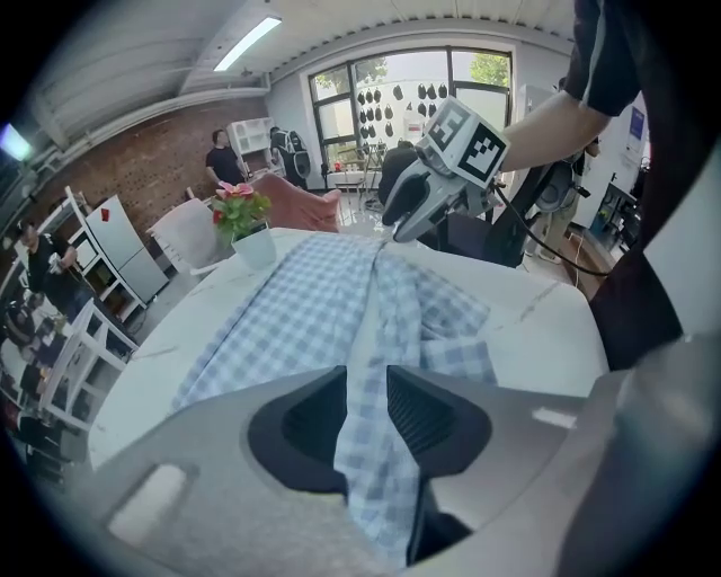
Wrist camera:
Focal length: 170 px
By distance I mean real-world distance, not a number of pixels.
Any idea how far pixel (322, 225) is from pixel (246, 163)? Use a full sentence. In the real scene, pixel (322, 225) and pixel (246, 163) are separated by 317.0 cm, point to point.
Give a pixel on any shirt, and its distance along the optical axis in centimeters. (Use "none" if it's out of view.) (303, 316), 20.0 cm
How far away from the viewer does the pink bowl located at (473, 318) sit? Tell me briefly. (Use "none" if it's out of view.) none
